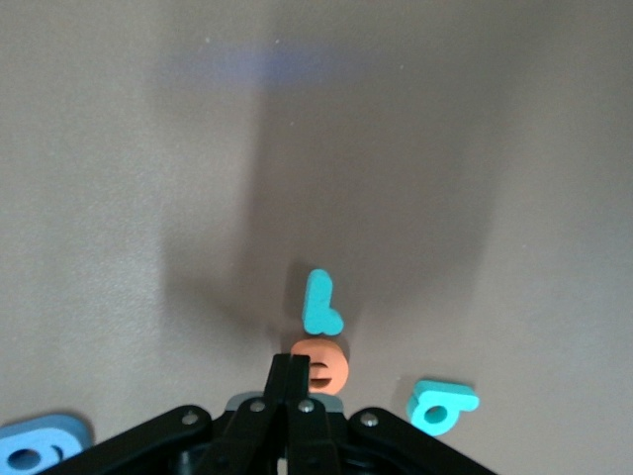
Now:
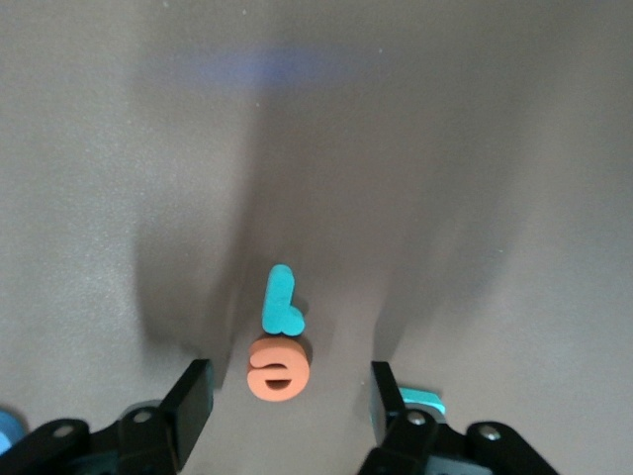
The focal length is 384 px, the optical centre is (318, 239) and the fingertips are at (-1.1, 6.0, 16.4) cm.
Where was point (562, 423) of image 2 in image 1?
[594, 411]
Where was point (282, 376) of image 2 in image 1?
[323, 375]
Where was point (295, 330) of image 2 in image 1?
[334, 330]
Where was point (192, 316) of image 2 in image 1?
[232, 317]
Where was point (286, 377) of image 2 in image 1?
[327, 376]
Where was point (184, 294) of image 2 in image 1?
[226, 297]
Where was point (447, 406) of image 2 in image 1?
[480, 397]
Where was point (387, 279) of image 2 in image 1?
[416, 279]
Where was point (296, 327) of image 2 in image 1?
[335, 327]
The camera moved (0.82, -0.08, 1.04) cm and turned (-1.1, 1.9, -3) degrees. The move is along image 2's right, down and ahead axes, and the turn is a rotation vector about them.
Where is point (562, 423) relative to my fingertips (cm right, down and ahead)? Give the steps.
Same point in image 1: (594, 411)
Lens distortion: small
Corrected for the turn = (594, 411) rotated by (1.1, -1.9, 3) degrees = (564, 412)
Disparity in y = 412 - 423 = -11 px
Pixels from centre = 412 - 239 = 173 px
Depth = (focal length · move down - pixels from centre · move ahead) / disparity = (384 · (-0.08) - 173 · 1.04) / (-11) = (-30.72 - 179.92) / (-11) = -210.64 / (-11) = 19.1 cm
Right of the camera = (x - centre x) · depth / focal length = (562 - 318) · 19.1 / 384 = 12.1 cm
Down from the camera = (y - centre y) · depth / focal length = (423 - 239) · 19.1 / 384 = 9.2 cm
Offset = (right, down, depth) - fingertips = (12.1, 9.2, 19.1) - (-1.1, 6.0, 16.4) = (13.2, 3.2, 2.7) cm
Would the fingertips close on that exact spot? no
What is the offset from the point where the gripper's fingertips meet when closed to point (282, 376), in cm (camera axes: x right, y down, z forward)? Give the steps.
Same point in image 1: (323, 375)
Lens distortion: small
Corrected for the turn = (323, 375) rotated by (1.1, -1.9, 3) degrees = (303, 367)
Disparity in x = 303 - 282 = 21 px
Pixels from centre = 303 - 318 = -15 px
Depth = (focal length · move right - pixels from centre · move ahead) / disparity = (384 · 0.82 - (-15) · 1.04) / 21 = (314.88 - (-15.6)) / 21 = 330.48 / 21 = 15.7 cm
Right of the camera = (x - centre x) · depth / focal length = (282 - 318) · 15.7 / 384 = -1.5 cm
Down from the camera = (y - centre y) · depth / focal length = (376 - 239) · 15.7 / 384 = 5.6 cm
Offset = (right, down, depth) - fingertips = (-1.5, 5.6, 15.7) - (-1.1, 6.0, 16.4) = (-0.4, -0.4, -0.7) cm
Would the fingertips close on that exact spot? yes
